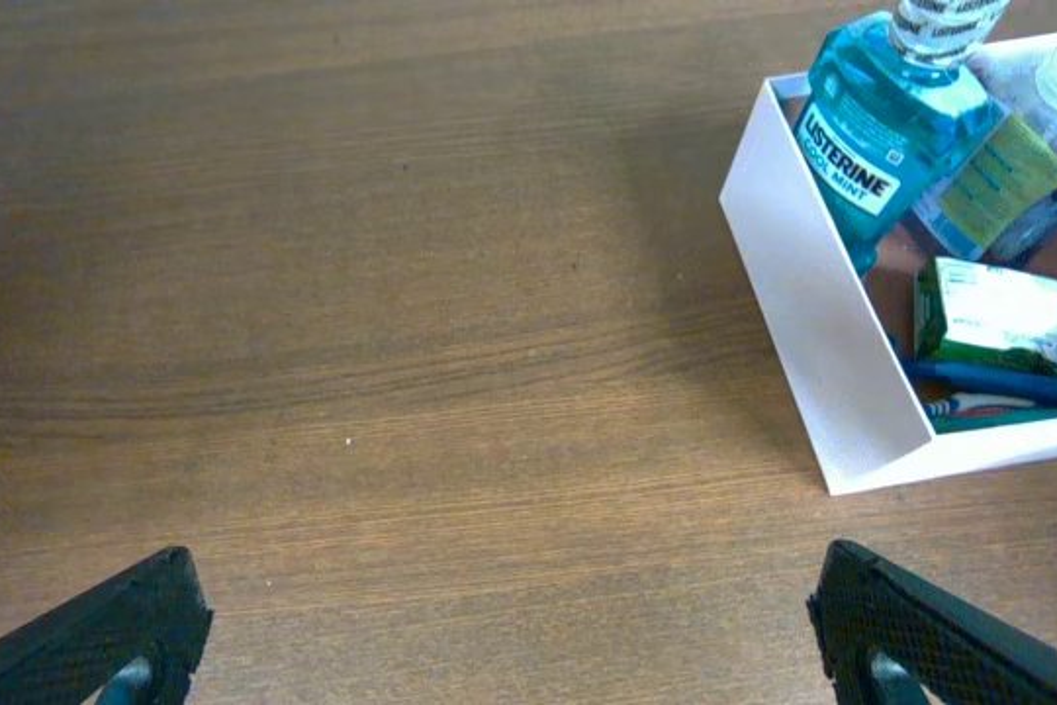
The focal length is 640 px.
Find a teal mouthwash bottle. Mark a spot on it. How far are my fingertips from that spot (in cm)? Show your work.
Where the fingertips would meet: pixel (507, 579), depth: about 9.5 cm
Teal mouthwash bottle: pixel (901, 116), depth: about 25.6 cm
Forward = object depth - fingertip depth = 25.6 - 9.5 = 16.1 cm
Right of the fingertips: about 15.8 cm
Down from the fingertips: about -13.0 cm
Total distance = sqrt(forward^2 + right^2 + down^2) = sqrt(16.1^2 + 15.8^2 + (-13.0)^2) = 26.0 cm
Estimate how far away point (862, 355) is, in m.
0.266
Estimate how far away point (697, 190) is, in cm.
40.0
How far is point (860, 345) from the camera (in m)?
0.266
